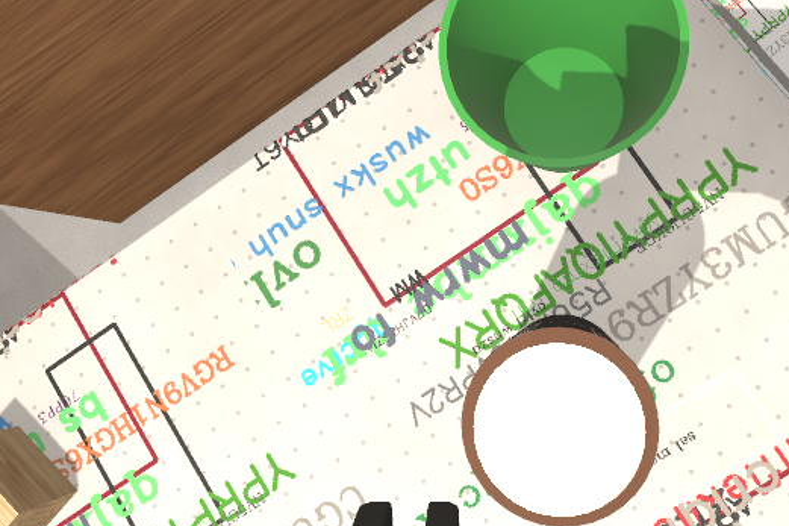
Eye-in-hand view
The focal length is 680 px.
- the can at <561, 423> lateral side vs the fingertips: right
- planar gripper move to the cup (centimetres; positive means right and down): (5, -3)
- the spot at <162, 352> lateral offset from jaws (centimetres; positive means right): -15
